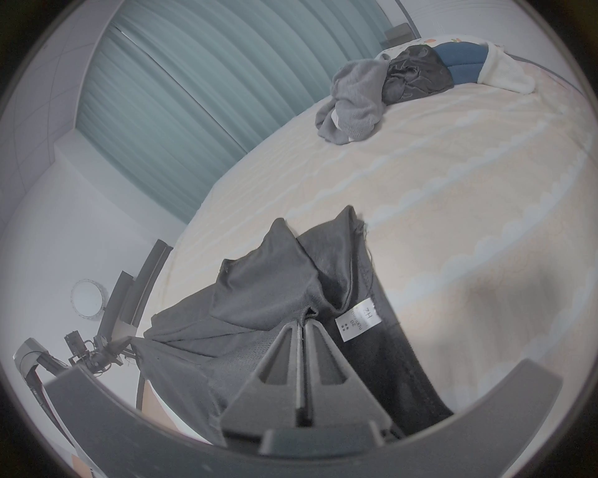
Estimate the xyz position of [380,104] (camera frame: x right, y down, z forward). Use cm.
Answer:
(16.1, -26.7, 24.0)

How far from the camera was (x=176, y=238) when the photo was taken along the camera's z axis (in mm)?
2058

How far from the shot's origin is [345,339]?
0.101 meters

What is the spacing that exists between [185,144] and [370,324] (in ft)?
6.642

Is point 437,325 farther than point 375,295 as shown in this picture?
No

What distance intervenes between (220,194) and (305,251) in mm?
753

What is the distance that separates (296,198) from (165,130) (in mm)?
1966

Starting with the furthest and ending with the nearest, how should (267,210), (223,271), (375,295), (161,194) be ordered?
(161,194), (267,210), (223,271), (375,295)

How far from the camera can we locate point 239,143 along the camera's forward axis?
4.453ft

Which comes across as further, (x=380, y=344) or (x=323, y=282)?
(x=323, y=282)

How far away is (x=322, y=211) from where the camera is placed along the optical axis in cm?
19.7

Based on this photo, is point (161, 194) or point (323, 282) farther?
point (161, 194)

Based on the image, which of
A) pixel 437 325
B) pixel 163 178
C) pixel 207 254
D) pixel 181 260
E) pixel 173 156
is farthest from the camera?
pixel 163 178

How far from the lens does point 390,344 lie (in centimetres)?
8.3

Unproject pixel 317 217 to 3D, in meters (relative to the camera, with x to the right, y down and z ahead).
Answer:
(0.023, -0.027, 0.196)

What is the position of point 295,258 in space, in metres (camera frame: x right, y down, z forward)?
(-0.004, 0.019, 0.164)

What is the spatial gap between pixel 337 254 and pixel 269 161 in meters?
0.495

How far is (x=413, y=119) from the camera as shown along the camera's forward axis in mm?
188

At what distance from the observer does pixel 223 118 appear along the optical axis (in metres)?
1.161

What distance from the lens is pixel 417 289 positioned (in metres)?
0.093

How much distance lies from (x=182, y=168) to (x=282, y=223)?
79.66 inches

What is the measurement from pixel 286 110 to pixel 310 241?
1.463 meters

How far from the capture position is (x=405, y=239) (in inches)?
4.61
